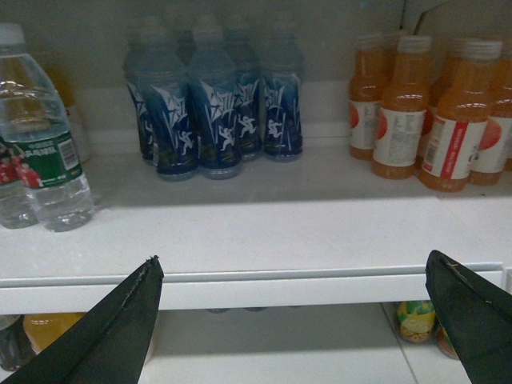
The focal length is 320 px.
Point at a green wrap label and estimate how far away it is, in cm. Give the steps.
Pixel: (44, 143)
Edges: (42, 139), (52, 186)
Size in pixels = sqrt((52 - 42)^2 + (186 - 139)^2) = 48 px
Actual size ≈ 5.2 cm
Distance from the camera = focal length * actual size / size in pixels = 320 * 5.2 / 48 = 34.7 cm
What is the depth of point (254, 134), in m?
0.53
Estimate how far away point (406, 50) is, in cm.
40.9
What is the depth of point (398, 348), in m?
0.56
